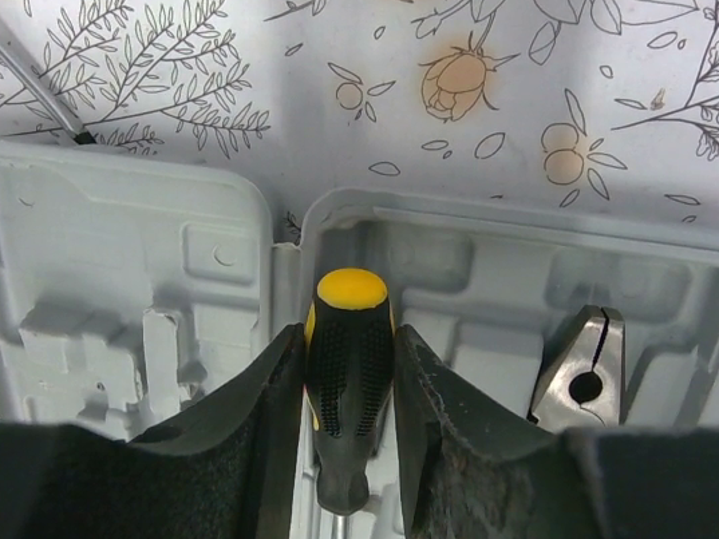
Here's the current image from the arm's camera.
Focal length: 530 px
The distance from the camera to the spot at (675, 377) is 14.6 cm.
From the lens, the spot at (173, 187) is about 14.7 cm away.
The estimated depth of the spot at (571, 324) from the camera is 14.8 cm.
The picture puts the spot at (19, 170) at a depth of 17.4 cm.
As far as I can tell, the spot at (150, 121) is 16.5 cm from the camera.
